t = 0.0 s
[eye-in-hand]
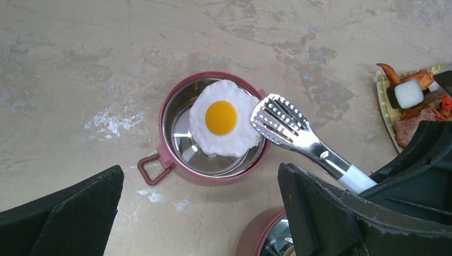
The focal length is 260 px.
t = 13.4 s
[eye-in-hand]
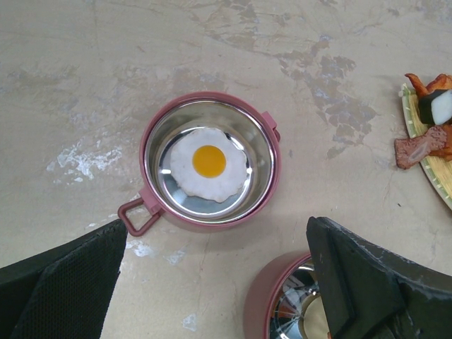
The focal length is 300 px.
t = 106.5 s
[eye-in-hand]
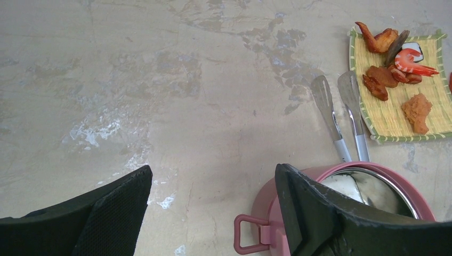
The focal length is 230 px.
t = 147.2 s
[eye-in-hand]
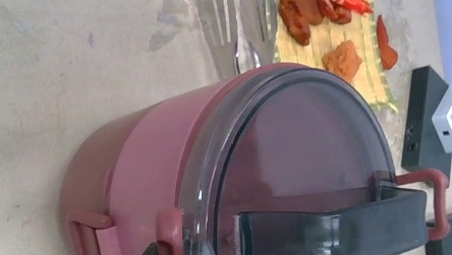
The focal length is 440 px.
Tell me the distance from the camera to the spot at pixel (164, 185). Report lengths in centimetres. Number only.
18.1

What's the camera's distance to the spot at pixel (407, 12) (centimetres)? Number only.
69.8

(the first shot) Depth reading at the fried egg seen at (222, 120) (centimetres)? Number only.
29.3

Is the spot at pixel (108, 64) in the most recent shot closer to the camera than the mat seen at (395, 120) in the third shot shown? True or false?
True.

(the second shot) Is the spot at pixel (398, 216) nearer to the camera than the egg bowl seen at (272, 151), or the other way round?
egg bowl seen at (272, 151)

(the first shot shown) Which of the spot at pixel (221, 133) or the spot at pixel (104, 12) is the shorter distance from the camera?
spot at pixel (221, 133)

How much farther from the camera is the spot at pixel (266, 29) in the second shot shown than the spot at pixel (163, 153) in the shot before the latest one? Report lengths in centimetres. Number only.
10.9

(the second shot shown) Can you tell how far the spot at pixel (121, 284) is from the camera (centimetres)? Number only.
31.9

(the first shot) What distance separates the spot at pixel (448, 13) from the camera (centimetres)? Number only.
59.6

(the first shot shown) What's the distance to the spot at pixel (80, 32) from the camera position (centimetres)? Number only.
39.4

